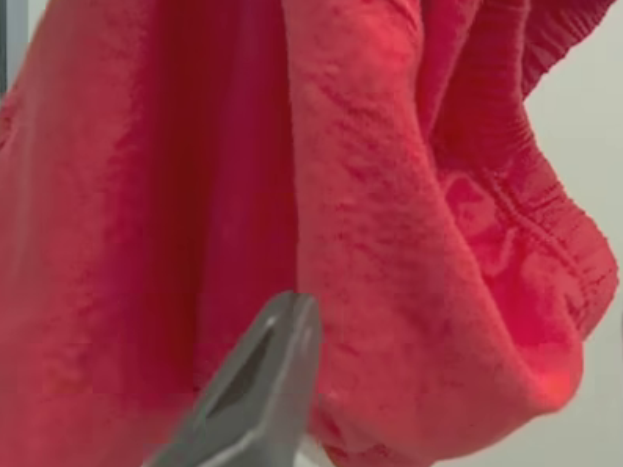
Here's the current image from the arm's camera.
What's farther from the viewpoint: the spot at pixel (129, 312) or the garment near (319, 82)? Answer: spot at pixel (129, 312)
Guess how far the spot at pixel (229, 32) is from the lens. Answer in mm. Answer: 166
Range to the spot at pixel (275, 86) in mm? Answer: 159
